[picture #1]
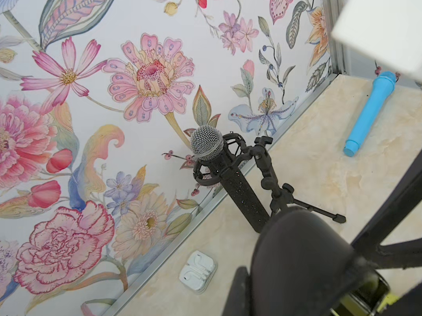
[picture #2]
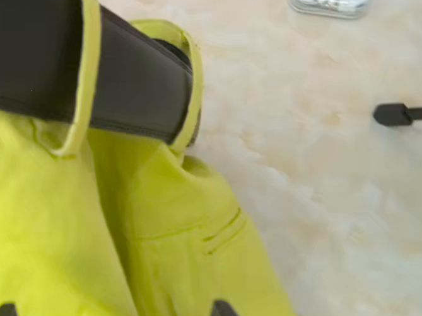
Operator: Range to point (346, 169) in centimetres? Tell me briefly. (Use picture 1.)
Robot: Roughly 50.9 centimetres.
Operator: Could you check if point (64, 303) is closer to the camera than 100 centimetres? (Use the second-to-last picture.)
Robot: yep
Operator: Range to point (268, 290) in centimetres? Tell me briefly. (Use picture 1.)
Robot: 7.3 centimetres.
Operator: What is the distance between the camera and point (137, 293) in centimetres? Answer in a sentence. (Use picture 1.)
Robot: I'd say 55.7 centimetres.
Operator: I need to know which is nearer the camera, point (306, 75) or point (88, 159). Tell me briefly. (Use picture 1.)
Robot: Should be point (88, 159).
